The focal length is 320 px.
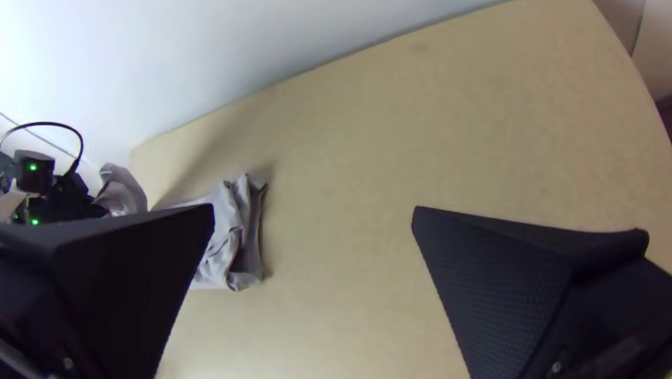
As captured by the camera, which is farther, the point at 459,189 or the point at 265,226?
the point at 265,226

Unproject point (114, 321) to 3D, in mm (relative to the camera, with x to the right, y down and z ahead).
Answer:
(-48, 32, 54)

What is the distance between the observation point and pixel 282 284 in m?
0.436

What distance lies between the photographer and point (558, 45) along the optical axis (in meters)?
0.326

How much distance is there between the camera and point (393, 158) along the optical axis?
41.4 cm

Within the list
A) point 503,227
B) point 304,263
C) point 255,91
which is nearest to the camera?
point 503,227

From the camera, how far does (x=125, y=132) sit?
31.18 inches

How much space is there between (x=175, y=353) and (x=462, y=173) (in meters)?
0.578

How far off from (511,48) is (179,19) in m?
0.546

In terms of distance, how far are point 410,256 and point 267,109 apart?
38.1cm

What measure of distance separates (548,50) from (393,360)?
17.31 inches

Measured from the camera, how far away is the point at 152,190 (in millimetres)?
706

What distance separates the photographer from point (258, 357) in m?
0.412

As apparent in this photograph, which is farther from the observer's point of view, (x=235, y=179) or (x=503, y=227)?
(x=235, y=179)

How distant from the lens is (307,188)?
0.470 meters

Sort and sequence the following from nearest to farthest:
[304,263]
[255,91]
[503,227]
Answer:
[503,227]
[304,263]
[255,91]

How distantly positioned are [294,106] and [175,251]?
0.491 m

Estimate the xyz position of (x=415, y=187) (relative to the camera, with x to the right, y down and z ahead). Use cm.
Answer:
(9.9, -0.1, 38.7)

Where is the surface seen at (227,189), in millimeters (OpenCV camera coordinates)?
(-176, 4, 499)

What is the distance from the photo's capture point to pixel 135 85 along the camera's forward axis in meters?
0.601

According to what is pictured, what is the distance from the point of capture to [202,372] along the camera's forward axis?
1.475 ft

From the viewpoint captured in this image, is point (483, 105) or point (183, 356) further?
point (183, 356)

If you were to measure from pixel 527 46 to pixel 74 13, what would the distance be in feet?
2.600
